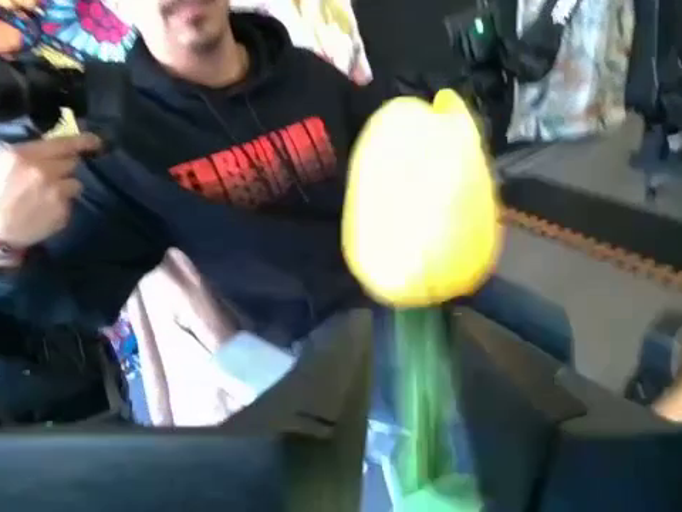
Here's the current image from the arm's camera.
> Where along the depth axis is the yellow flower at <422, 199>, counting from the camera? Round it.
0.11 m or so.
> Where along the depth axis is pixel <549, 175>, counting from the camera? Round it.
2.64 m or so.
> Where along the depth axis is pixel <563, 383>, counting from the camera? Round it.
0.07 m or so.
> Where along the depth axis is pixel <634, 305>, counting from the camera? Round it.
1.64 m or so.
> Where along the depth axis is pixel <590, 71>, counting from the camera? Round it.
2.70 m or so.
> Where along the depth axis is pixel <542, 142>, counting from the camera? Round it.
3.05 m or so.
